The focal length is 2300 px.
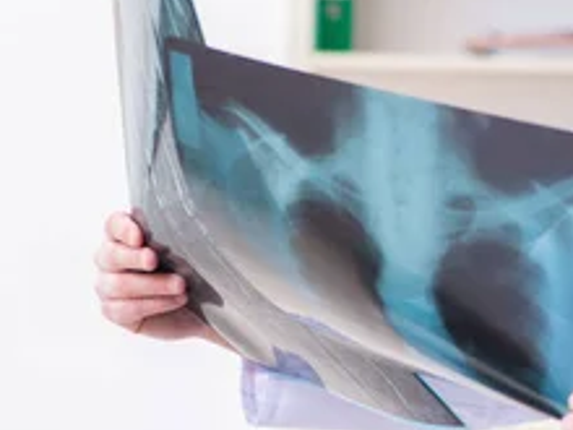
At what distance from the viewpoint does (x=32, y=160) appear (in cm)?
460

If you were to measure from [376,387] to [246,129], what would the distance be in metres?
0.27

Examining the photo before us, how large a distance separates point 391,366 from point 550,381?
15 cm

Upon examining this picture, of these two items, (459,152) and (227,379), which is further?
(227,379)

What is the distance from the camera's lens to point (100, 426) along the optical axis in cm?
464

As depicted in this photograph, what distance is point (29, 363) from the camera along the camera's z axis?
463 centimetres

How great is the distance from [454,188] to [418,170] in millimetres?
23

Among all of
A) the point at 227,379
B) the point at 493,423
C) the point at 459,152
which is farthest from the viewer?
the point at 227,379

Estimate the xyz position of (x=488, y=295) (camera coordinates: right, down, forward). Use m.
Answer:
(0.11, 0.05, 1.31)

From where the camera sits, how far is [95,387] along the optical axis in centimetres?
463

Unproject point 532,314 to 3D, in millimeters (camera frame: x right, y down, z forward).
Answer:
(140, 56, 1304)

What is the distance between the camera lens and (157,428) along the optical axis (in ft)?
15.2

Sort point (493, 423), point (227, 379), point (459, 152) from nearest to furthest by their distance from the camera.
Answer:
1. point (459, 152)
2. point (493, 423)
3. point (227, 379)

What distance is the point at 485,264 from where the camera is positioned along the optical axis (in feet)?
4.27

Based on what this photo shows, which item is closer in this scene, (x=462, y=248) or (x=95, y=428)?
(x=462, y=248)

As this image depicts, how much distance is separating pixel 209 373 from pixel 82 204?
1.38 ft

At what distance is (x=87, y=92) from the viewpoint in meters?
4.60

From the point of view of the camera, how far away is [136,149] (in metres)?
1.50

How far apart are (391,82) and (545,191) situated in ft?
11.1

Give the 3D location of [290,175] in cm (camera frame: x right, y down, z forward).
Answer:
(0, -2, 132)

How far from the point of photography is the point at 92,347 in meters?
4.63

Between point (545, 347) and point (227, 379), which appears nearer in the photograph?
point (545, 347)

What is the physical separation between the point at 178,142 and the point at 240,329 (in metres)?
0.27
